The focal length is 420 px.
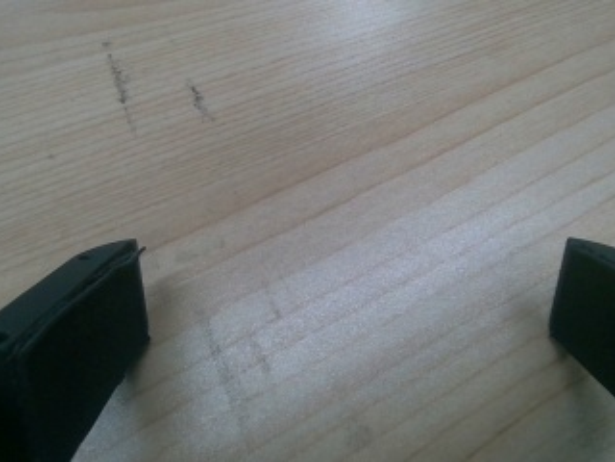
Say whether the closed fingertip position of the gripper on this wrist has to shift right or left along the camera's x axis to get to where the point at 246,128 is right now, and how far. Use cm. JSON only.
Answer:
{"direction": "left", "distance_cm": 2.7}

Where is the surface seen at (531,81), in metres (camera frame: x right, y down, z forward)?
(0.070, -0.047, 0.131)

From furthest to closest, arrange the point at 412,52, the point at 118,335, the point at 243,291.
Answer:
the point at 412,52
the point at 243,291
the point at 118,335

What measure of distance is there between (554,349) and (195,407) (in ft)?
0.268

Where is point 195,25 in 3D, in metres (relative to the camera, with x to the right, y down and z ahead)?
(-0.039, -0.070, 0.142)

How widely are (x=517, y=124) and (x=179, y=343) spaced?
0.112 m

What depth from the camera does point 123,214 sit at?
11.1 centimetres

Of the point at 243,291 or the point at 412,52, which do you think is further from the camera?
the point at 412,52

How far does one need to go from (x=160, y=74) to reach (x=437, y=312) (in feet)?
0.360

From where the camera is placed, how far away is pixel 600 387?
9.1 centimetres

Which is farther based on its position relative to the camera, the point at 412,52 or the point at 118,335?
the point at 412,52

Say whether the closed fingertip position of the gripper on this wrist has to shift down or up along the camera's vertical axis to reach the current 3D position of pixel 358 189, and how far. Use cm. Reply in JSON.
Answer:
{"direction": "up", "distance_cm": 1.9}

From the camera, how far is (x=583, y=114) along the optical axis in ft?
0.411

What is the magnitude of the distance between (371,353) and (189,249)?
0.169 ft

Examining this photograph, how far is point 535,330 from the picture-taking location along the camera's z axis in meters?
0.097

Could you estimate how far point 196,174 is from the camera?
0.116 metres

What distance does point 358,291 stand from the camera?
10.1cm

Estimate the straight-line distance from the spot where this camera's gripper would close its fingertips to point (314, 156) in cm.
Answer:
3.0

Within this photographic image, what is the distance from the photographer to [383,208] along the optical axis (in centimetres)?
11.1

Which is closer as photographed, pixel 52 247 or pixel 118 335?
pixel 118 335

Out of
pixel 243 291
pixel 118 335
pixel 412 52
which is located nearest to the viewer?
pixel 118 335

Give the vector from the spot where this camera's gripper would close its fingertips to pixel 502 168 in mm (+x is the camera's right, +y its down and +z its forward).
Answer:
(46, -25, 3)

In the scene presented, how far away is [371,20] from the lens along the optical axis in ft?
0.471

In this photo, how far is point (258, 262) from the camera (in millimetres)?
105

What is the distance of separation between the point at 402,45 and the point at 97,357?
0.127 meters

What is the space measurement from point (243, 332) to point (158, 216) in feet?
0.128

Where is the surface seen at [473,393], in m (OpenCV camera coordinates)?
(0.036, 0.036, 0.091)
